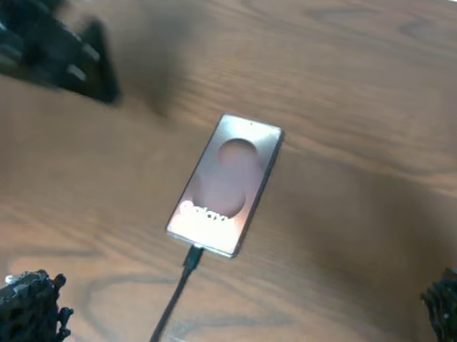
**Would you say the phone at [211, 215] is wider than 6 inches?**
no

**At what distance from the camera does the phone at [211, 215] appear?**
approximately 40 centimeters

